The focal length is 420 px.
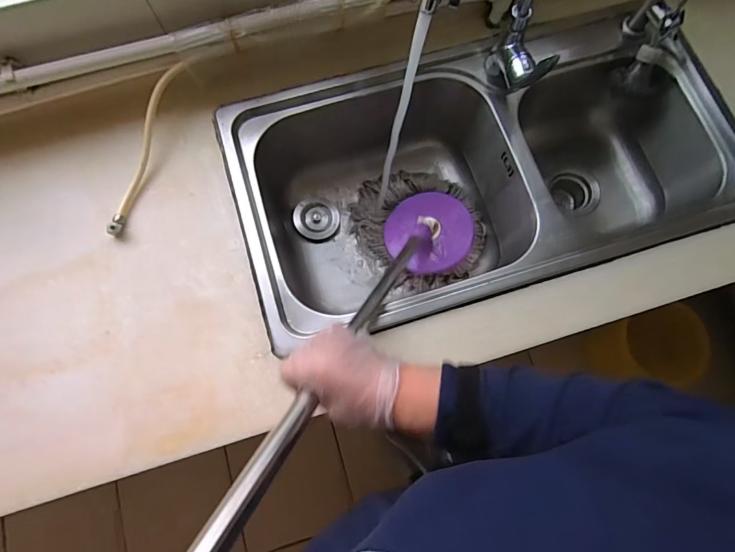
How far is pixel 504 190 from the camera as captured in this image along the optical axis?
70.5 cm

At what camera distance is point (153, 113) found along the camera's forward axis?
607mm

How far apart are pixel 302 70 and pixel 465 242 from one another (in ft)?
1.267

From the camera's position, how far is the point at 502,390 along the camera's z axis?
362mm

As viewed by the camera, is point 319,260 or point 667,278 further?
point 319,260

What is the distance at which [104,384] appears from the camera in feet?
1.815

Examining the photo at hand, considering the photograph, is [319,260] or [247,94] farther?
[319,260]

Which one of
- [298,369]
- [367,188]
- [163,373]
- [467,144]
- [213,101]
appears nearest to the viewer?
[298,369]

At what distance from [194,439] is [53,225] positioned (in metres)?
0.376

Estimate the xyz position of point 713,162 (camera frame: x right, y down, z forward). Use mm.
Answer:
(537, -176, 656)

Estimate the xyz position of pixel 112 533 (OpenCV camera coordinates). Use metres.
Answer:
(-0.765, 0.775, 1.237)

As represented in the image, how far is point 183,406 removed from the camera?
0.542 meters

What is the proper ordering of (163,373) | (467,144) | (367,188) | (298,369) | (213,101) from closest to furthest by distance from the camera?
(298,369) → (163,373) → (213,101) → (467,144) → (367,188)

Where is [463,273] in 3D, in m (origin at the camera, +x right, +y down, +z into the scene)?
(0.175, -0.003, 0.768)

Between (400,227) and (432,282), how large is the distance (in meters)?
0.121

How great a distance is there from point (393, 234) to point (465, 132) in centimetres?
21.8

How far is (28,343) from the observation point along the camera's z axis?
56.8cm

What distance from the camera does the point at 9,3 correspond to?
0.505 metres

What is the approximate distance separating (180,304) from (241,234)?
0.128 m

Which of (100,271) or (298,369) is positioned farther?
(100,271)

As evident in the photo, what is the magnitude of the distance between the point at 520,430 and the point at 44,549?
5.044ft

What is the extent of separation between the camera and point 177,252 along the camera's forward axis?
0.604 metres

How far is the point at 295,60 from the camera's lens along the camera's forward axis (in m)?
0.627
